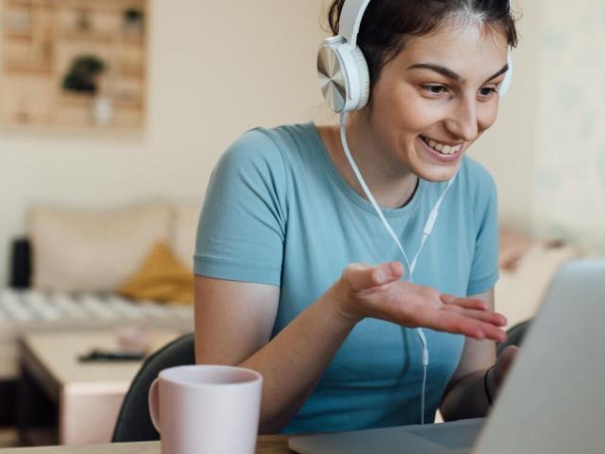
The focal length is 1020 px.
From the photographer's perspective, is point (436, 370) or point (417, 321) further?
point (436, 370)

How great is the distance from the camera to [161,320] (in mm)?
4067

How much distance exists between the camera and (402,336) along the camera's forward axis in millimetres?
1235

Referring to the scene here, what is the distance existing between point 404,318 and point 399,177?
49cm

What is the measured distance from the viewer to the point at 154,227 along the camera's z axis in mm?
4717

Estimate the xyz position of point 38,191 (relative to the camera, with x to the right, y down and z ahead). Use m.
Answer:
(-1.25, -0.17, 4.78)

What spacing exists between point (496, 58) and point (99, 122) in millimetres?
3899

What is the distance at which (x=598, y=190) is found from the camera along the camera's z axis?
11.2 ft

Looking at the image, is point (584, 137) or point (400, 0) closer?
point (400, 0)

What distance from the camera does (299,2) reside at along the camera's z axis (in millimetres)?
5214

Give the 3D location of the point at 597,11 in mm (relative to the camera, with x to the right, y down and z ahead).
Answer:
(989, -721, 3412)

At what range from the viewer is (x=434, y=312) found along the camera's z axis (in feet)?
2.58

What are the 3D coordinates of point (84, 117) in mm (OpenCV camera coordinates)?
(-1049, -528, 4848)

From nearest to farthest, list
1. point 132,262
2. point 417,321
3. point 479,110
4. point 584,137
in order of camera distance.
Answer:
point 417,321 → point 479,110 → point 584,137 → point 132,262

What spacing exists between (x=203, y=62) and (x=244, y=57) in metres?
0.22

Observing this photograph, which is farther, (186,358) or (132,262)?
(132,262)

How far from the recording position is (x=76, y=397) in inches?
111

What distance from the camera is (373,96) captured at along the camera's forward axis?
1.21 metres

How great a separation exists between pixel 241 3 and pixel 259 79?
39 cm

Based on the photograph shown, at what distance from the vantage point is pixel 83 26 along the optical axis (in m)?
4.80

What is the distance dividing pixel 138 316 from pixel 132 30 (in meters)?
1.54

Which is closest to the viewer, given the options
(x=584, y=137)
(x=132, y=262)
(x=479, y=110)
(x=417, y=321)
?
(x=417, y=321)

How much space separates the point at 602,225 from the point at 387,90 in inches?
94.4
